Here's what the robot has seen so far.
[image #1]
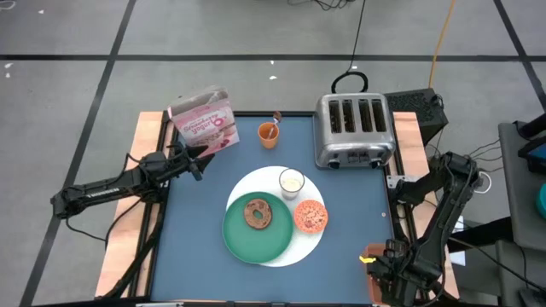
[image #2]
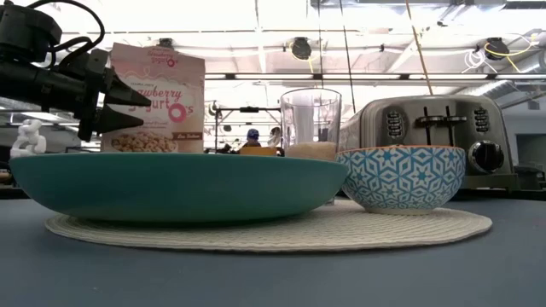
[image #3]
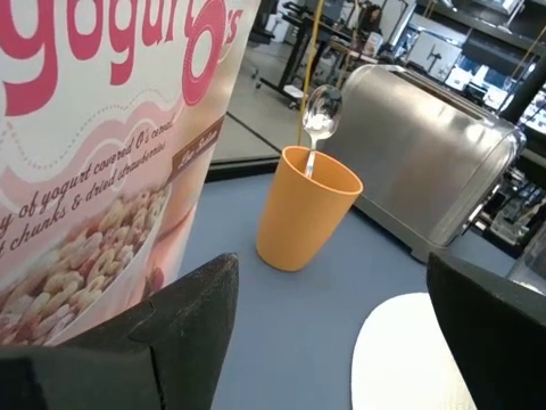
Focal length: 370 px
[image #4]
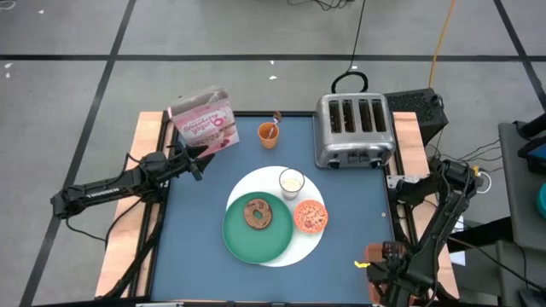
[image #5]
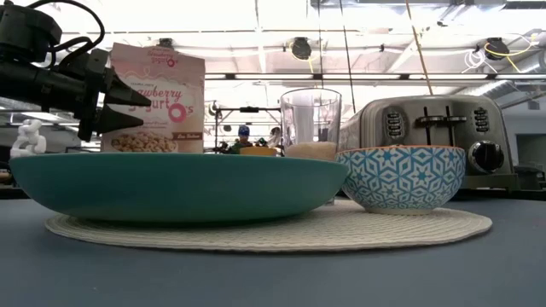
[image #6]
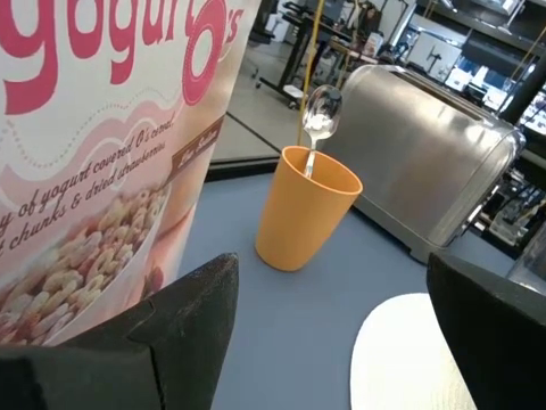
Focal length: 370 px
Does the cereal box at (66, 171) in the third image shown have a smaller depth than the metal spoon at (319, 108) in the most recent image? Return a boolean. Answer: True
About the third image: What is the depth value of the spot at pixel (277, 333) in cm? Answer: 29.4
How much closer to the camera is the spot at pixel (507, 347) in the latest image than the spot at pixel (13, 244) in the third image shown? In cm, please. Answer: 2.4
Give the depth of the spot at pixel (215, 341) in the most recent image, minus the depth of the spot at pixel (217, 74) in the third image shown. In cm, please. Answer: -9.6
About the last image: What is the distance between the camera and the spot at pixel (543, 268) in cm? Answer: 29.0
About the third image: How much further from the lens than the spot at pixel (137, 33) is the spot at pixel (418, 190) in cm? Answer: 37.1
